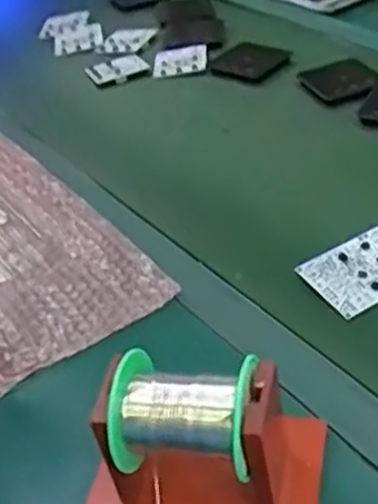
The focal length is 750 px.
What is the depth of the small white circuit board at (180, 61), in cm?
95.4
